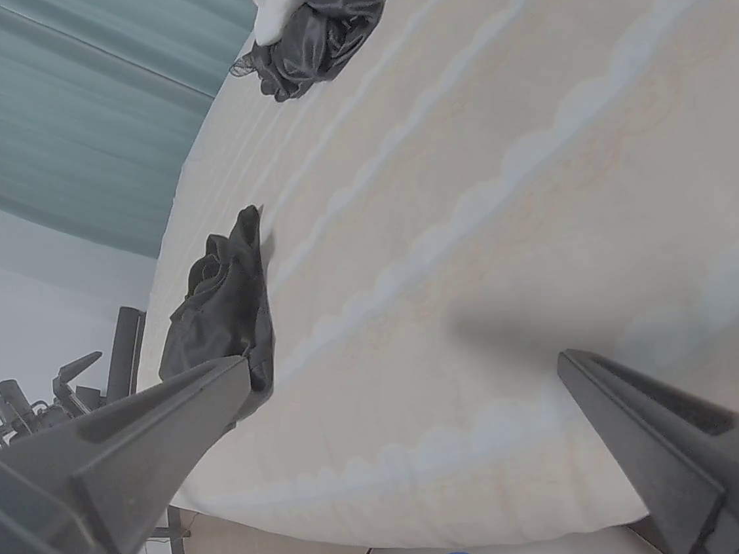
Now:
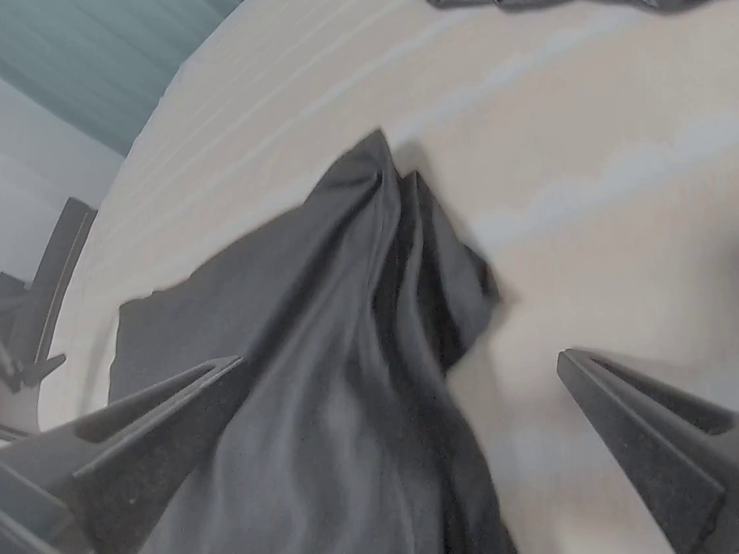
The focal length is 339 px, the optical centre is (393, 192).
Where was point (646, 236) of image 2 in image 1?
[304, 183]
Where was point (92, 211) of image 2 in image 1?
[142, 314]
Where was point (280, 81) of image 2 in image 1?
[231, 164]
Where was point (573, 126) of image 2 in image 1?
[298, 150]
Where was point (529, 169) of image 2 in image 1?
[287, 174]
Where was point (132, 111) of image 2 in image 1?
[154, 217]
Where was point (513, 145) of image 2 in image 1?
[285, 166]
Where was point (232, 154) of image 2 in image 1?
[215, 215]
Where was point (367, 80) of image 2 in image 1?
[257, 153]
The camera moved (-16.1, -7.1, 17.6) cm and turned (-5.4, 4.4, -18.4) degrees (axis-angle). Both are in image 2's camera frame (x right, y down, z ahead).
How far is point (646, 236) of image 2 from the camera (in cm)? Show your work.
Same point in image 1: (304, 183)
Lens distortion: too large to triangulate
Depth ~ 8.9 cm
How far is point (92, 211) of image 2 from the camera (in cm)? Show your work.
Same point in image 1: (142, 314)
Lens distortion: too large to triangulate
Depth ~ 181.0 cm
